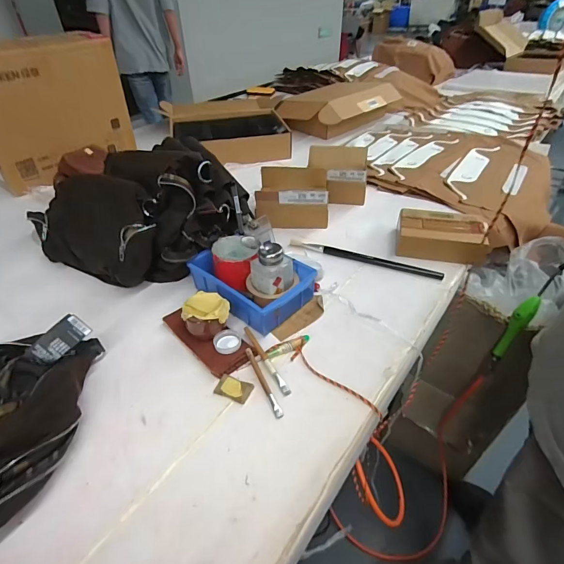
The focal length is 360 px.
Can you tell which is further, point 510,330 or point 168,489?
point 510,330

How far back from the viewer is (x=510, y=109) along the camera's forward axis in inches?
48.60

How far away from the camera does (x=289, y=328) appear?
1.889 ft

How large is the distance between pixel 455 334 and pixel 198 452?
1.866 ft

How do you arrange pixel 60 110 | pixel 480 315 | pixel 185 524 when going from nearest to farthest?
pixel 185 524, pixel 480 315, pixel 60 110

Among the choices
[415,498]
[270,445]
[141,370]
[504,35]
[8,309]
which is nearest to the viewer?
[270,445]

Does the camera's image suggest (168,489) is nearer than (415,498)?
Yes

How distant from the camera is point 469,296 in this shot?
704mm

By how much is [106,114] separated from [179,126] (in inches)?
8.75

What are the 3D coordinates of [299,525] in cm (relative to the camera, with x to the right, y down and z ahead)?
(1.8, 24.7, 36.1)

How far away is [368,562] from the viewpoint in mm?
925

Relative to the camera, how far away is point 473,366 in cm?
76.2

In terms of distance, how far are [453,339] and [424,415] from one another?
11.94 inches

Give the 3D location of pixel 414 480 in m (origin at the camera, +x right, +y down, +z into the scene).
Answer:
(0.411, 0.617, 1.109)

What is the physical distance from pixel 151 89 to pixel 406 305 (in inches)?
91.12

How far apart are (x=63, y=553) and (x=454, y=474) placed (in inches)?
42.26

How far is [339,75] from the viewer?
146.5 cm

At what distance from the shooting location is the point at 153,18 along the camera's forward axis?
2.04m

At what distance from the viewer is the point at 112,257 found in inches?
24.00

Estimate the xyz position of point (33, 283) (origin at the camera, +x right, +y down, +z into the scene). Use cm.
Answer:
(-47.6, 0.3, 68.3)

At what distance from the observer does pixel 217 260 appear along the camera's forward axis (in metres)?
0.60

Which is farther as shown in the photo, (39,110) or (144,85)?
(144,85)

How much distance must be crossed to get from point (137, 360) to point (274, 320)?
8.41 inches
